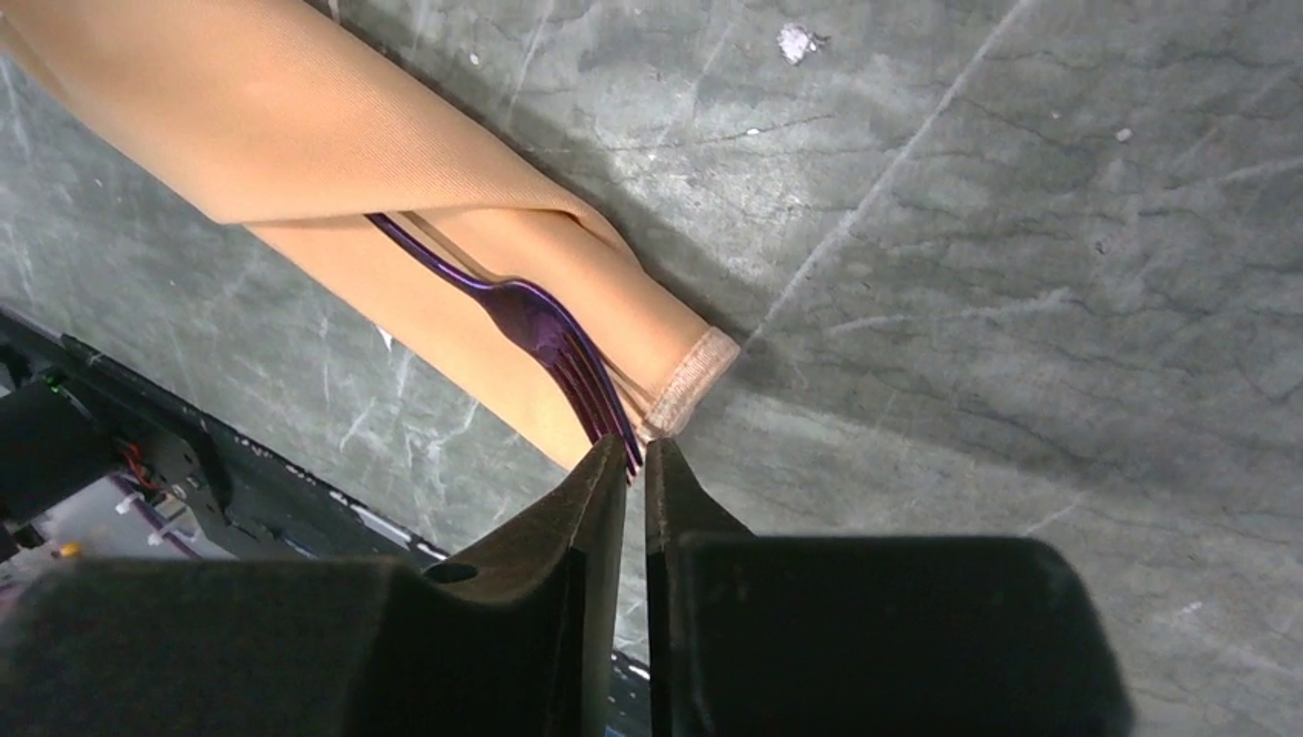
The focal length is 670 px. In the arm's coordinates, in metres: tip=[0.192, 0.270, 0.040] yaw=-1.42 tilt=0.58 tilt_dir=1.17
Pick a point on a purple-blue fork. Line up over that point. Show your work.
Purple-blue fork: at (530, 318)
Where the gripper would land: (698, 381)
Offset right in the image ~ -0.037 m
Offset up in the image ~ 0.019 m
Image right, in the arm's axes = (cos(yaw), sin(yaw)) = (cos(-1.42), sin(-1.42)) = (0.150, -0.989)
Image up, in the arm's axes = (-sin(yaw), cos(yaw)) = (0.989, 0.150)
Move = offset right * image right + offset up * image up = -0.037 * (0.150, -0.989) + 0.019 * (0.989, 0.150) = (0.013, 0.039) m
Goal = tip + move = (0.192, 0.270) + (0.013, 0.039) = (0.205, 0.309) m
Distance to move = sqrt(0.013**2 + 0.039**2) = 0.041 m
Lined up before the move (within 0.02 m)? 0.041 >= 0.02, so no
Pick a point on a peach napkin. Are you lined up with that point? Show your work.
Peach napkin: at (232, 91)
Where the gripper would land: (698, 381)
Offset right in the image ~ -0.118 m
Offset up in the image ~ 0.065 m
Image right, in the arm's axes = (cos(yaw), sin(yaw)) = (cos(-1.42), sin(-1.42)) = (0.150, -0.989)
Image up, in the arm's axes = (-sin(yaw), cos(yaw)) = (0.989, 0.150)
Move = offset right * image right + offset up * image up = -0.118 * (0.150, -0.989) + 0.065 * (0.989, 0.150) = (0.047, 0.126) m
Goal = tip + move = (0.192, 0.270) + (0.047, 0.126) = (0.239, 0.396) m
Distance to move = sqrt(0.047**2 + 0.126**2) = 0.134 m
Lined up (within 0.02 m)? 0.134 >= 0.02, so no
